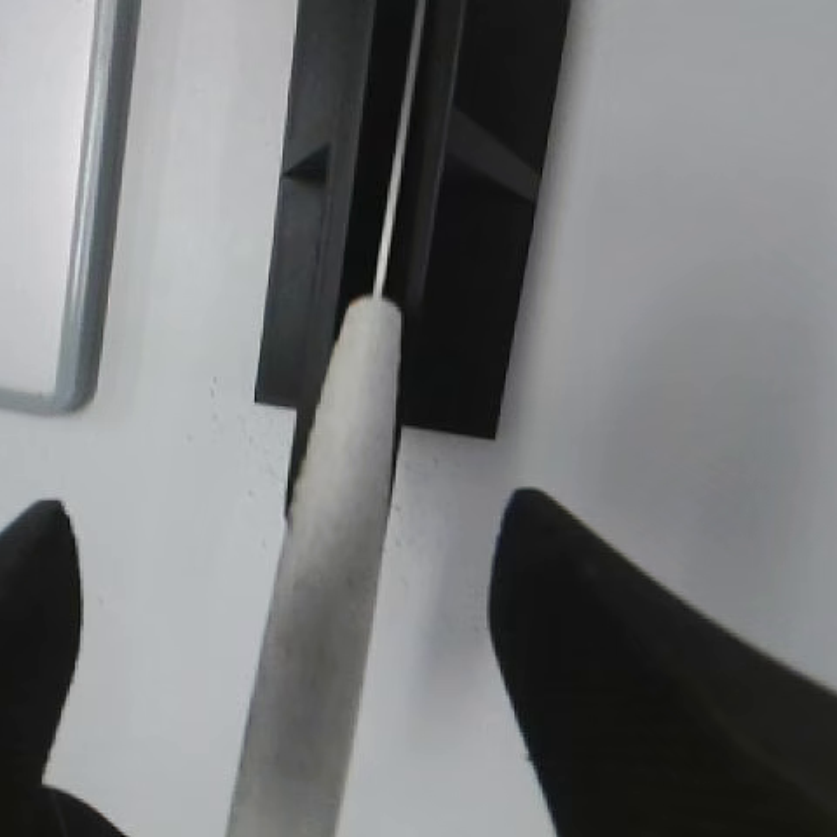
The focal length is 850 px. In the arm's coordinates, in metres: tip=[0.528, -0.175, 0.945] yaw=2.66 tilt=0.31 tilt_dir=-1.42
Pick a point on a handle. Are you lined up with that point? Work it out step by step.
Handle: at (337, 558)
Where the gripper would land: (301, 536)
Offset right in the image ≈ 0.005 m
Offset up in the image ≈ -0.004 m
Image right, in the arm's axes = (cos(yaw), sin(yaw)) = (cos(2.66), sin(2.66)) = (-0.886, 0.463)
Image up, in the arm's axes = (-sin(yaw), cos(yaw)) = (-0.463, -0.886)
Move = offset right · image right + offset up · image up = 0.005 · (-0.886, 0.463) + (-0.004) · (-0.463, -0.886) = (-0.003, 0.006) m
New position = tip + move = (0.528, -0.175) + (-0.003, 0.006) = (0.525, -0.169) m
Distance to move = √((-0.003)² + 0.006²) = 0.007 m
Lined up (within 0.02 m)? 0.007 < 0.02, so yes
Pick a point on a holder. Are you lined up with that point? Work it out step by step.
Holder: at (476, 210)
Where the gripper would land: (301, 536)
Offset right in the image ≈ 0.031 m
Offset up in the image ≈ 0.052 m
Image right, in the arm's axes = (cos(yaw), sin(yaw)) = (cos(2.66), sin(2.66)) = (-0.886, 0.463)
Image up, in the arm's axes = (-sin(yaw), cos(yaw)) = (-0.463, -0.886)
Move = offset right · image right + offset up · image up = 0.031 · (-0.886, 0.463) + 0.052 · (-0.463, -0.886) = (-0.052, -0.032) m
New position = tip + move = (0.528, -0.175) + (-0.052, -0.032) = (0.476, -0.207) m
Distance to move = √((-0.052)² + (-0.032)²) = 0.061 m
Lined up (within 0.02 m)? 0.061 ≥ 0.02, so no
